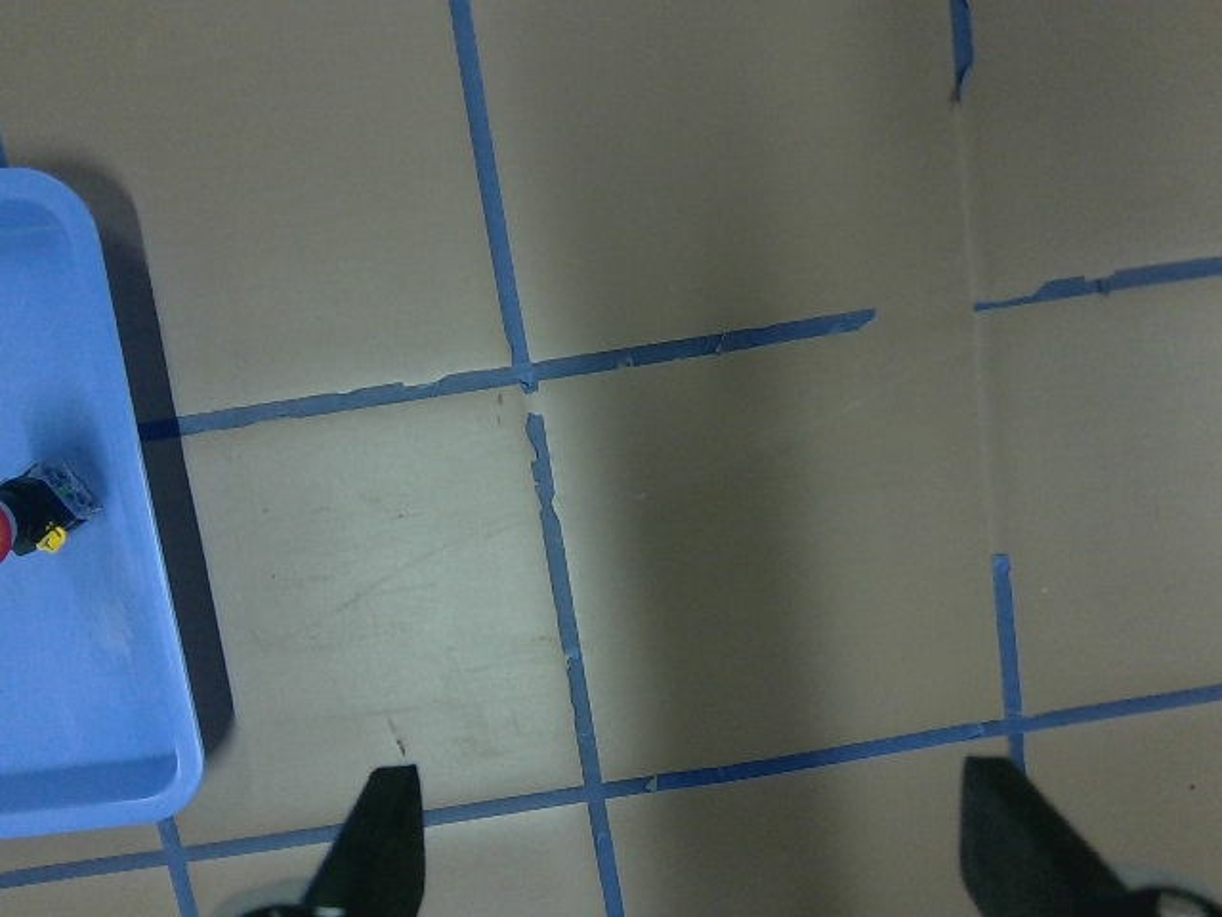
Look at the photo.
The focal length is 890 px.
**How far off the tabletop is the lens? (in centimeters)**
46.2

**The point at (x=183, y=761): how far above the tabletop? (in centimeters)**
3.0

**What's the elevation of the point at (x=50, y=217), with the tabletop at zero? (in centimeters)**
1.8

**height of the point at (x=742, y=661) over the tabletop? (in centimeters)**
0.0

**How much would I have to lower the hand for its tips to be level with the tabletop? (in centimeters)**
31.3

